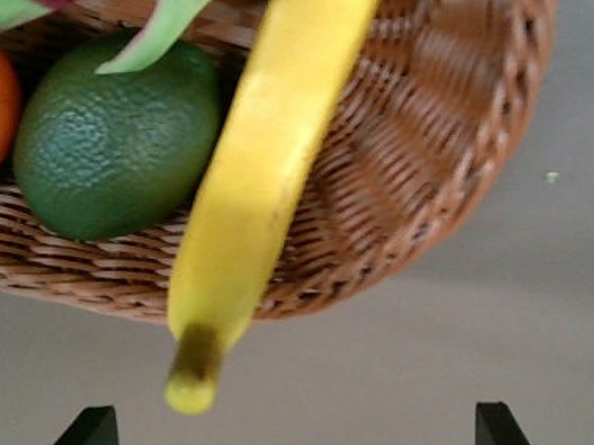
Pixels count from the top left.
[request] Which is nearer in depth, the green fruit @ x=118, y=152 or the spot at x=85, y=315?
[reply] green fruit @ x=118, y=152
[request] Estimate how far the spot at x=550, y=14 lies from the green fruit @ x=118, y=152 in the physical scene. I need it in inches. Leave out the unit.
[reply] 5.7
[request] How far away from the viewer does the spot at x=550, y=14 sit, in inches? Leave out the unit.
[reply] 7.1
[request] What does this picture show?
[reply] A yellow banana and a dark green fruit are in a brown woven basket on a grey surface, with other items partly visible at the edge.
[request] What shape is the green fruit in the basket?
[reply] Oval
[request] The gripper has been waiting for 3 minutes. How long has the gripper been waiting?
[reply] It has been waiting for 3 minutes.
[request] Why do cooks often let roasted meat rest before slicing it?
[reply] Resting helps the meat keep more of its juices when it is cut.
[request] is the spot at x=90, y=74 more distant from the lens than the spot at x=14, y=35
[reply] No
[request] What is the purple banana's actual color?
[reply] Yellow
